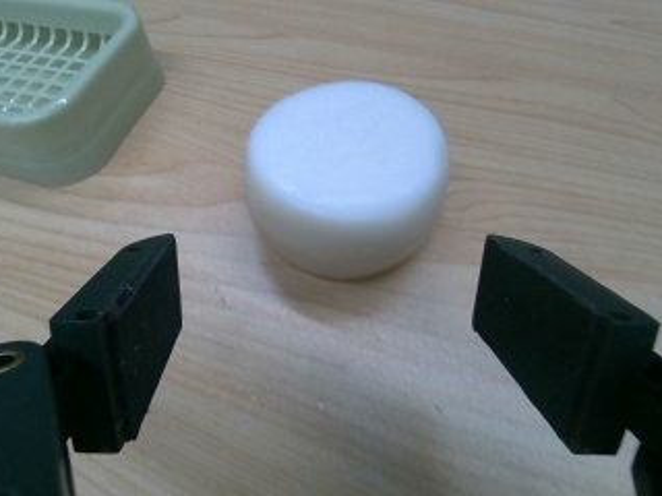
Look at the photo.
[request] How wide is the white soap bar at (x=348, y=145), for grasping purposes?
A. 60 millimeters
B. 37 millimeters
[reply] A. 60 millimeters
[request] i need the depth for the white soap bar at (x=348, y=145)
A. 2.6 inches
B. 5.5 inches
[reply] B. 5.5 inches
